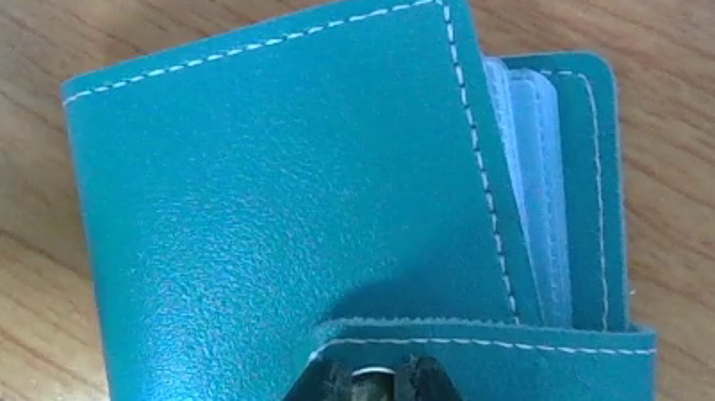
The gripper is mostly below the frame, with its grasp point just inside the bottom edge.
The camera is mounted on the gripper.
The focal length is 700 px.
the blue card holder seen at x=295, y=182 L-R distance from jaws:
Left: 1.2 cm.
the blue card holder seen at x=295, y=182 forward offset from the jaw tips along the gripper's pointing direction:
1.5 cm.
Fingers up or down in cam image for the blue card holder seen at x=295, y=182:
Up.
